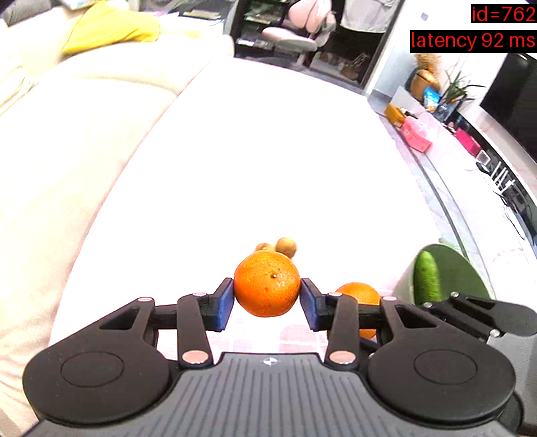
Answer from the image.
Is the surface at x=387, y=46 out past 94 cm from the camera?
Yes
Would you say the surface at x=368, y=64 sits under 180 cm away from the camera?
No
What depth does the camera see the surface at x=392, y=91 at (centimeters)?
245.7
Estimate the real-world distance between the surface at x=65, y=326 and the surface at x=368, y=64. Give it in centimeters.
353.3
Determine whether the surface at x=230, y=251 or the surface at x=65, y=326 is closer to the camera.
surface at x=65, y=326
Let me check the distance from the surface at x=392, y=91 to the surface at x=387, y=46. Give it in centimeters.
56.7
